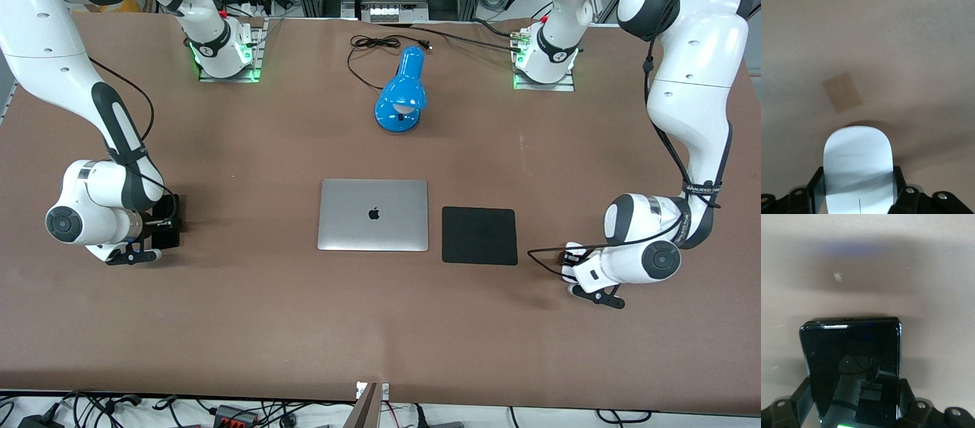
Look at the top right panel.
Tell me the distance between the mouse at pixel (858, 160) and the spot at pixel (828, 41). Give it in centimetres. approx. 9.9 centimeters
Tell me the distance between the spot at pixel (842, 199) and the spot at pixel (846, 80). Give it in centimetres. approx. 10.2 centimeters
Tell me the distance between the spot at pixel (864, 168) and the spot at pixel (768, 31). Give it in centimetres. approx. 13.2 centimeters
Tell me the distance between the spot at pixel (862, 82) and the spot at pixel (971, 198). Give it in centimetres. approx. 16.6 centimeters
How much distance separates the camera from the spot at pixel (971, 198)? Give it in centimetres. approx. 17.7 centimeters
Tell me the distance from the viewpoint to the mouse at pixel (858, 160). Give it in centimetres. approx. 14.4 centimeters
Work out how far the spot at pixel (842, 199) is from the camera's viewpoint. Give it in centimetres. approx. 14.9 centimeters
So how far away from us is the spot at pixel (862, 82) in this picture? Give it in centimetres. approx. 14.4 centimeters
